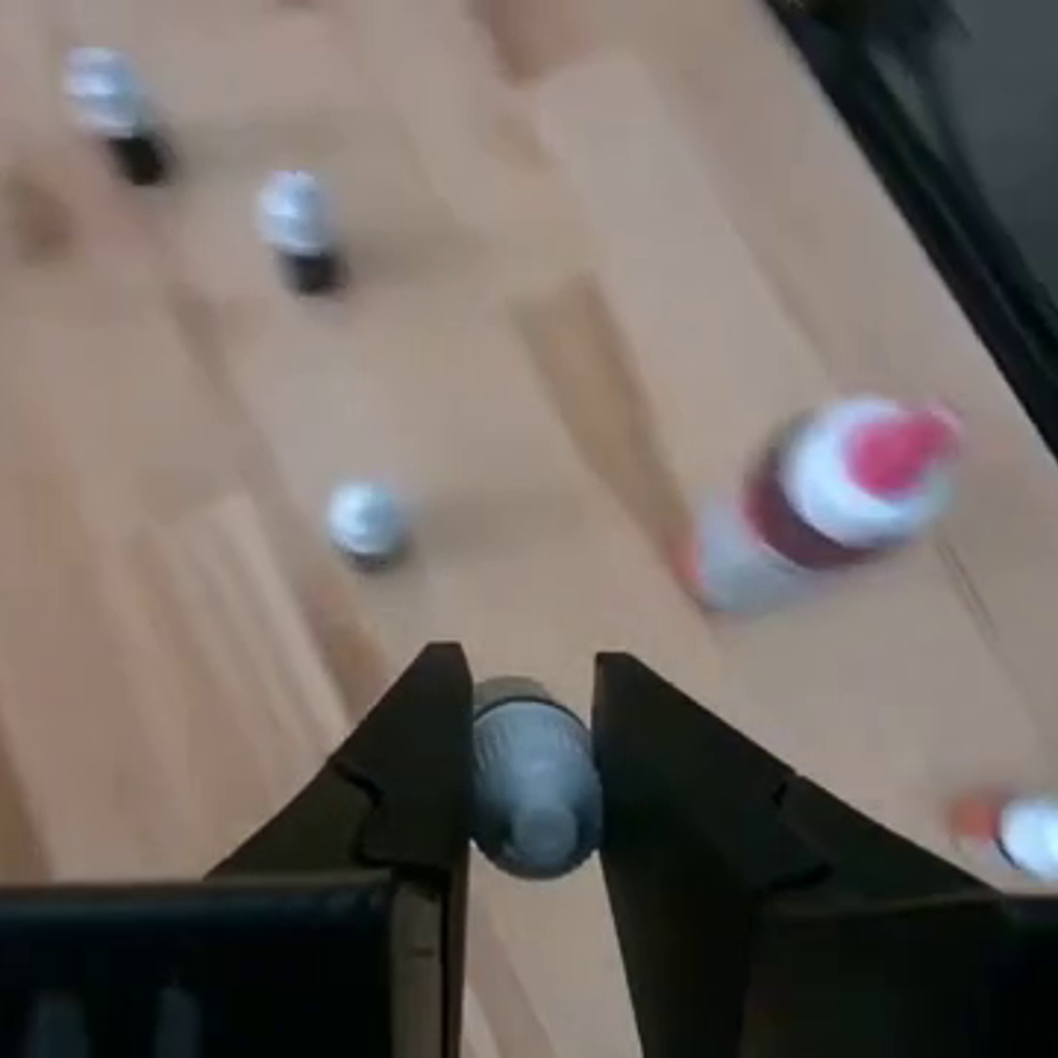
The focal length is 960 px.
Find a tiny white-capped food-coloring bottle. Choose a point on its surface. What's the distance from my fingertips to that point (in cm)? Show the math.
Where the fingertips would meet: pixel (557, 703), depth ~ 11.0 cm
Tiny white-capped food-coloring bottle: pixel (530, 771), depth ~ 9.1 cm
Ahead = object depth - fingertip depth = 9.1 - 11.0 = -1.9 cm
Right of the fingertips ~ -0.4 cm
Down from the fingertips ~ 0.3 cm
Distance = sqrt(ahead**2 + right**2 + down**2) = sqrt((-1.9)**2 + (-0.4)**2 + 0.3**2) = 2.0 cm
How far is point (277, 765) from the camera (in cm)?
27.1
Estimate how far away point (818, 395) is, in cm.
30.1
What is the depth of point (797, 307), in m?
0.307
